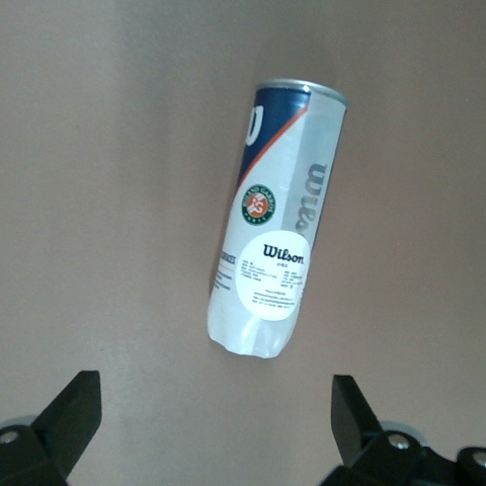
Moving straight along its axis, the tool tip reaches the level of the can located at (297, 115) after thirteen centimetres.
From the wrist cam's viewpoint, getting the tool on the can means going up.
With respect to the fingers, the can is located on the right.
